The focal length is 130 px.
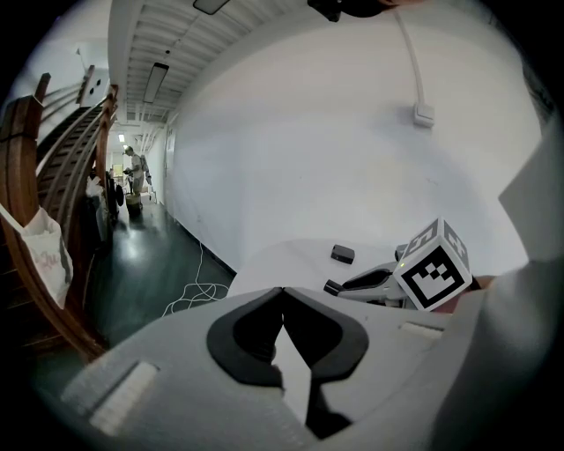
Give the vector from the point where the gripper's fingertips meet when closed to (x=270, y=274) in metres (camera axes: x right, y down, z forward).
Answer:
(-0.031, 0.054, 0.160)

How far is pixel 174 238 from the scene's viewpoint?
5.473 ft

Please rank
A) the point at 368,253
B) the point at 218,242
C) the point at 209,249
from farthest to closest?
the point at 209,249
the point at 218,242
the point at 368,253

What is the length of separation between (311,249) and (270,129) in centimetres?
73.7

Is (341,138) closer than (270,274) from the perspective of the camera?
No

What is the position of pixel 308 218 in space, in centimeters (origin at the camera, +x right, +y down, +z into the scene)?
(14.6, -3.0, 67.8)

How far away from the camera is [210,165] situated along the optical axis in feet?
3.712

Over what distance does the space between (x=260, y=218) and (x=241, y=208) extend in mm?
206

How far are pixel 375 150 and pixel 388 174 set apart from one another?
4.57 inches

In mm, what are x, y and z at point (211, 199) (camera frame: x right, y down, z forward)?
(-670, -237, 1197)

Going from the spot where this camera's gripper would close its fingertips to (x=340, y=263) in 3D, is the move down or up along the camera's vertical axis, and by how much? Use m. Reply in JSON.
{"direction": "down", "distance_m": 0.058}

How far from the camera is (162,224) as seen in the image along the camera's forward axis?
196.5 centimetres

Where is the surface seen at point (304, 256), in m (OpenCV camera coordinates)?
(0.065, 0.091, 0.356)

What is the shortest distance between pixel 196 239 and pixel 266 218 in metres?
1.301

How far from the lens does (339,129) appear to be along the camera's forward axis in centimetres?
50.3

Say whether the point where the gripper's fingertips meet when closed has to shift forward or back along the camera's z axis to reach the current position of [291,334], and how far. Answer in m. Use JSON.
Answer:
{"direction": "back", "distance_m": 0.020}

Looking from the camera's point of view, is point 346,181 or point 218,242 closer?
point 346,181

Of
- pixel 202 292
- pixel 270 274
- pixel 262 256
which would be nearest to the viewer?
pixel 270 274

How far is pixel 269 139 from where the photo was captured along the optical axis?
722 mm

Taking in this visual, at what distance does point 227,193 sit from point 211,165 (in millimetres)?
380

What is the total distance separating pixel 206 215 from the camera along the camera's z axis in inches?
51.85

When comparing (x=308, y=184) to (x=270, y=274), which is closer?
(x=270, y=274)

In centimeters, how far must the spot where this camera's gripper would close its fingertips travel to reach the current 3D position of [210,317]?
6.9

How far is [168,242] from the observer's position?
1.536 metres

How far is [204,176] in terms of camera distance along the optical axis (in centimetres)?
121.5

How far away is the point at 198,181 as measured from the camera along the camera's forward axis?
4.319 ft

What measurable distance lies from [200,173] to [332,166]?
1.353 meters
